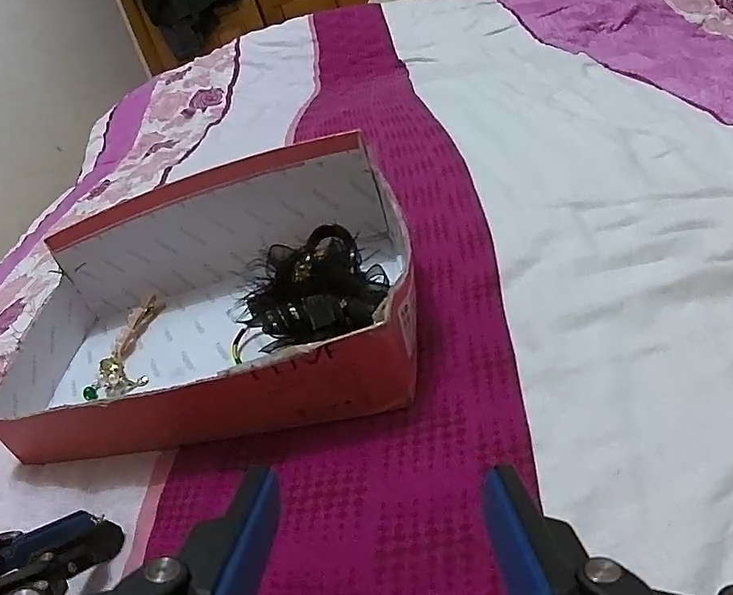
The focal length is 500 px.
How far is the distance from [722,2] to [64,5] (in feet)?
9.84

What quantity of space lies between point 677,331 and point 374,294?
150mm

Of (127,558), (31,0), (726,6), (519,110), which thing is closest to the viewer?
(127,558)

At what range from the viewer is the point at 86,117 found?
2264 mm

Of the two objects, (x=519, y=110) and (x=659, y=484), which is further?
(x=519, y=110)

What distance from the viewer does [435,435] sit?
0.20 meters

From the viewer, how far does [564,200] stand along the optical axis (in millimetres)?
317

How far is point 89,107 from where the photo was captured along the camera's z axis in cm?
228.5

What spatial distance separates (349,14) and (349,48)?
0.17 m

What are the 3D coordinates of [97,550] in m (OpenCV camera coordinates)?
(-0.128, 0.115, 0.185)

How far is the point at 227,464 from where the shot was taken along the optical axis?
0.22m

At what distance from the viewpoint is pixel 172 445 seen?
0.785ft

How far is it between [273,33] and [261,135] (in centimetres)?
63.5

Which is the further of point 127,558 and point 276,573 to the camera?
point 127,558

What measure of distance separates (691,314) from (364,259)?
20.8 centimetres

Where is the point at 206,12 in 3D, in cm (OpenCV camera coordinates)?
(-99.3, -181.1, 262.2)

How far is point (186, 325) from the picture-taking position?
332mm

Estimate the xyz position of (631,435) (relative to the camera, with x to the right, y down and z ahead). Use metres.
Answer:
(0.105, 0.052, 0.169)

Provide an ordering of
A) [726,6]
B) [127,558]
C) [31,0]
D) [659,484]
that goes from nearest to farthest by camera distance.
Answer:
[659,484] → [127,558] → [726,6] → [31,0]

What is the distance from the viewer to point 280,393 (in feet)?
0.70

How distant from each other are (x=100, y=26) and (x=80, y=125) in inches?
31.17

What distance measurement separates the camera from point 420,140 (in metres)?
0.49

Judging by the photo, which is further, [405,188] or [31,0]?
[31,0]
